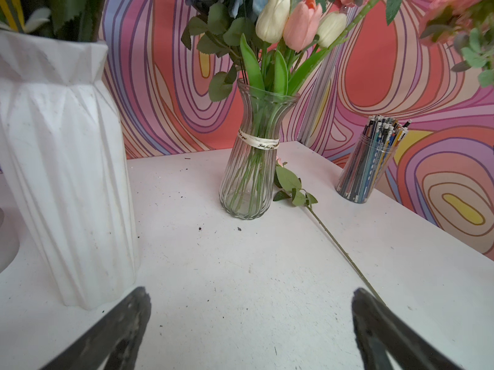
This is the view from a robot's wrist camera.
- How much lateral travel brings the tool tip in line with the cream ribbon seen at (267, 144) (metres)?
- 0.032 metres right.
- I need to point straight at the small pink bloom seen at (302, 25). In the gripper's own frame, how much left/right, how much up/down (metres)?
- 0.056 metres right, 0.126 metres up.
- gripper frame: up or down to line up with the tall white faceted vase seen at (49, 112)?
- Up.
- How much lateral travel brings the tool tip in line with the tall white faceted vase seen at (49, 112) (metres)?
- 0.122 metres left.
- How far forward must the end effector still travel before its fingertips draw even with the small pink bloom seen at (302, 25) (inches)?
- 7.6 inches.
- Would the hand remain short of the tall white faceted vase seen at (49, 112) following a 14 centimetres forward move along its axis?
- No.
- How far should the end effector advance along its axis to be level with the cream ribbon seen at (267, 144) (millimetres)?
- 251 millimetres.
